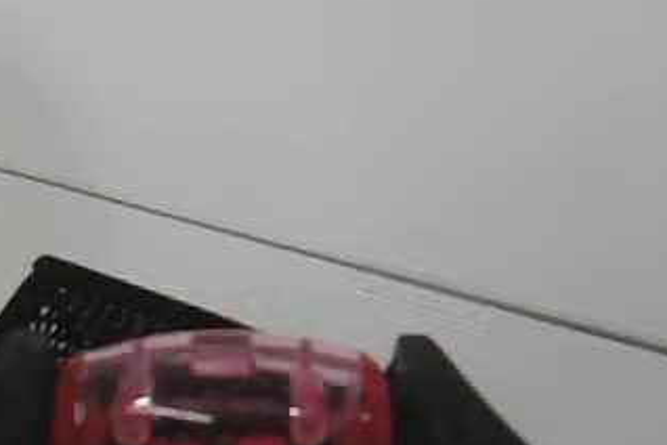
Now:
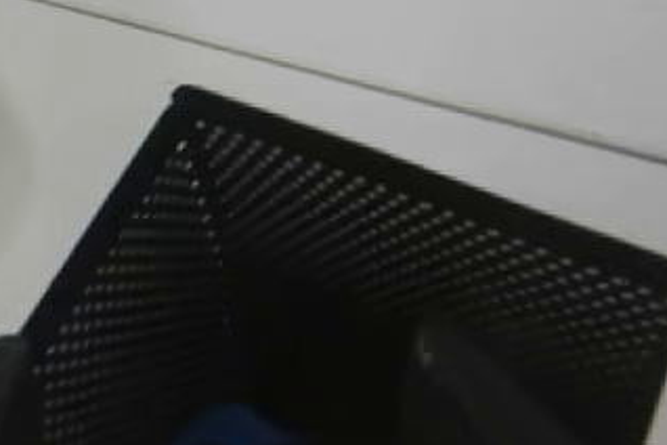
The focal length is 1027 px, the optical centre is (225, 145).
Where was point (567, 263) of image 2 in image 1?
moved
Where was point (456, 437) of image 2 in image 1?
on the gripper
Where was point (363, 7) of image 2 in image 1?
[263, 169]
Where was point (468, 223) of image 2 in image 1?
moved
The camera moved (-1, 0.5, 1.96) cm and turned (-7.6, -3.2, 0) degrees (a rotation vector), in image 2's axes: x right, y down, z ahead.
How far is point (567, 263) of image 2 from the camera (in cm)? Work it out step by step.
In image 1: it moved, so can't triangulate
Depth by eye ≈ 12.4 cm
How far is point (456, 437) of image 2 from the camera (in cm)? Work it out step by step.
In image 1: it moves with the camera, so can't triangulate
Depth by eye ≈ 9.5 cm
